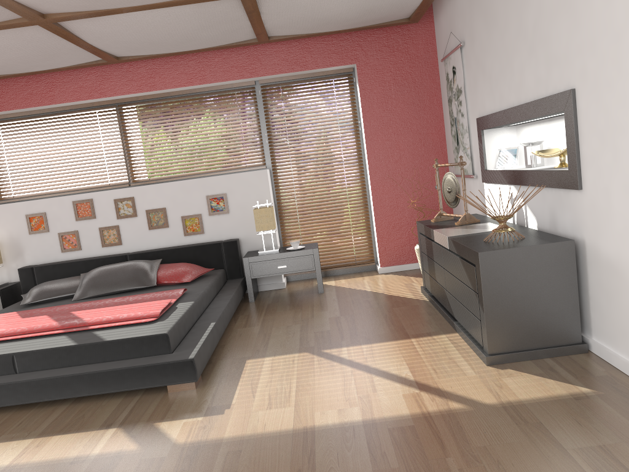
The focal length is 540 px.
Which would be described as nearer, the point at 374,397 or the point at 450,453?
the point at 450,453

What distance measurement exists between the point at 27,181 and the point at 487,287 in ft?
15.9

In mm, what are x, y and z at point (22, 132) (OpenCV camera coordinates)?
(-2995, -1061, 5585)

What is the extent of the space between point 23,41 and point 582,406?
4.30 metres

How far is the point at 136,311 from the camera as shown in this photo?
3.63m

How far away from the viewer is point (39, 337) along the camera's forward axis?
3505 mm

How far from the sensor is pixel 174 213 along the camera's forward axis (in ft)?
17.7

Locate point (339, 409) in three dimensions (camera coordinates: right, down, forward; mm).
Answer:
(119, 827, 2596)

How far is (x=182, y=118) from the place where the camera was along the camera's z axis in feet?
18.3

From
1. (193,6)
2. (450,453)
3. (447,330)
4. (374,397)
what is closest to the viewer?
(450,453)

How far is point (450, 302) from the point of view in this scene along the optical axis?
363cm

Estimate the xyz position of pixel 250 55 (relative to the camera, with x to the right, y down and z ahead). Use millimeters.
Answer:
(-621, -1766, 5317)

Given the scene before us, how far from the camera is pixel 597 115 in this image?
8.37 ft

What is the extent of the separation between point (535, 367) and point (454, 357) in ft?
1.44

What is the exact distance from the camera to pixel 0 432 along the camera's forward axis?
112 inches

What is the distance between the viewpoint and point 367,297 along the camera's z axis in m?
4.66

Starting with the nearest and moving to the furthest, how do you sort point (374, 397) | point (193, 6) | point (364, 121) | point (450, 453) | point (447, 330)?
point (450, 453) → point (374, 397) → point (447, 330) → point (193, 6) → point (364, 121)

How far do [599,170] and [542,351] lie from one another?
3.20 feet

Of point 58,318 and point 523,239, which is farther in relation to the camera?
point 58,318

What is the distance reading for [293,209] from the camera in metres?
5.67

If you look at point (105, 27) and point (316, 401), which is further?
point (105, 27)

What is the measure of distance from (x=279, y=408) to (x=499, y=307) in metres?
1.25

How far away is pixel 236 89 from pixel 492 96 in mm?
2682
